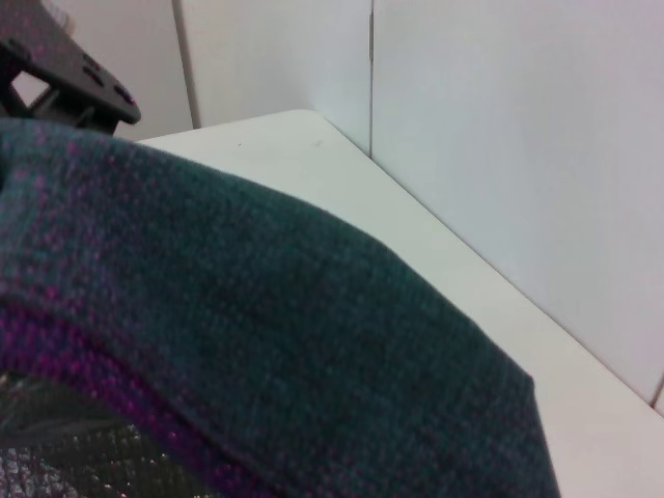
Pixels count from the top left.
Seen from the camera, the point at (430, 217) lies at a depth of 602 mm.
From the viewpoint of this photo, the point at (203, 134) is 729 mm away.
Measured in 3D, the distance from the point at (430, 217) to the point at (633, 353) is 228 mm.
The depth at the point at (633, 353) is 431 mm.
The z-distance from the camera to the point at (517, 334) is 483 mm.
The point at (370, 208) has a depth from the camera of 613 mm.
In camera coordinates, the point at (450, 128) has a depth of 530 mm.
